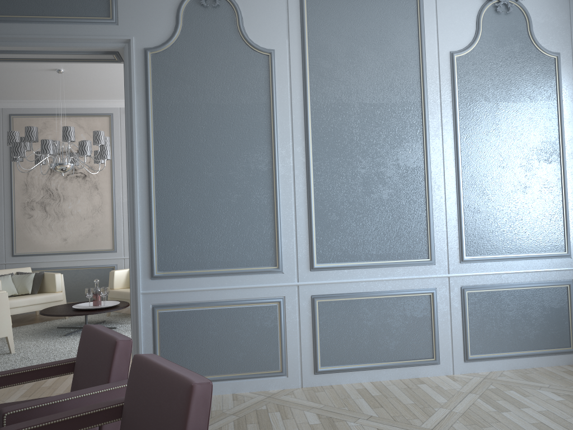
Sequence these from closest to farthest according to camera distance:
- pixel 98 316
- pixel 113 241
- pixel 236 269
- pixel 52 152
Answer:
pixel 236 269 → pixel 52 152 → pixel 98 316 → pixel 113 241

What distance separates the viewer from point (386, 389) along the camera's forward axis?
308 centimetres

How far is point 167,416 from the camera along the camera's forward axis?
56.6 inches

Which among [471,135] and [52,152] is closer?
[471,135]

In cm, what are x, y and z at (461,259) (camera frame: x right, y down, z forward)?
(118, 36, 335)

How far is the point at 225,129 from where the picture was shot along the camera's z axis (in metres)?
3.16

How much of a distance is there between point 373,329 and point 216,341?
1.02 meters

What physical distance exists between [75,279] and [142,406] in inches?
213

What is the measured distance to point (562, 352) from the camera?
342cm

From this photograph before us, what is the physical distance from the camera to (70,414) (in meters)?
1.61

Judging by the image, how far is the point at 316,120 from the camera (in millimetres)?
3246

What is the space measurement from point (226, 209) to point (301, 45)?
1.18 m

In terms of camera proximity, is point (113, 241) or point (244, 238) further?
point (113, 241)

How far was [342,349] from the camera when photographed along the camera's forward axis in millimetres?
3216

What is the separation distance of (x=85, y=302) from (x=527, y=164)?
471cm

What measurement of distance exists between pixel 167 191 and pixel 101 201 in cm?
384

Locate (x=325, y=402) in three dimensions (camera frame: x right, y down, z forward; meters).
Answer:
(0.23, 1.15, 2.90)

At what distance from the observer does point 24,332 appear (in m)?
5.18

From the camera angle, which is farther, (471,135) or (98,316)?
(98,316)

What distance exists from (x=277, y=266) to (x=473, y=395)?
1392mm

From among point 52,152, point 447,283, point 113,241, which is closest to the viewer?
point 447,283

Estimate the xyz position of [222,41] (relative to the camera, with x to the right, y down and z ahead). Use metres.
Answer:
(-0.41, -1.05, 3.18)

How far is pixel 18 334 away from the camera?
16.6 ft
